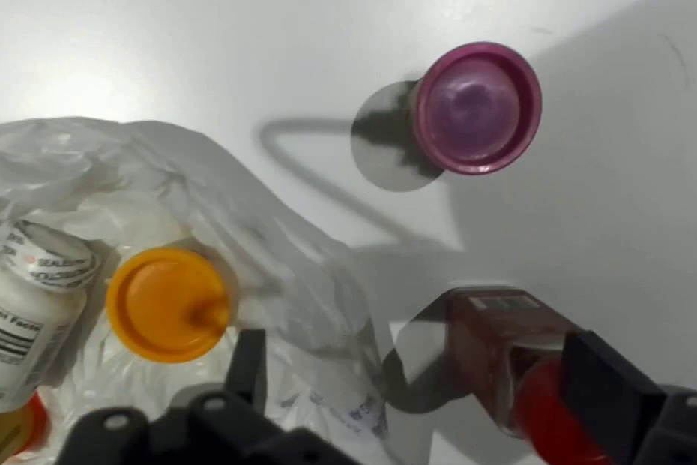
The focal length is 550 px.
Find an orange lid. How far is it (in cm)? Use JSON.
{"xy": [168, 302], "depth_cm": 23.4}
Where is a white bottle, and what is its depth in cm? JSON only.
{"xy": [25, 302], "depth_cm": 23.7}
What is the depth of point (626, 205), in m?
0.287
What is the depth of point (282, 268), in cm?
22.8
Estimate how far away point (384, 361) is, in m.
0.305
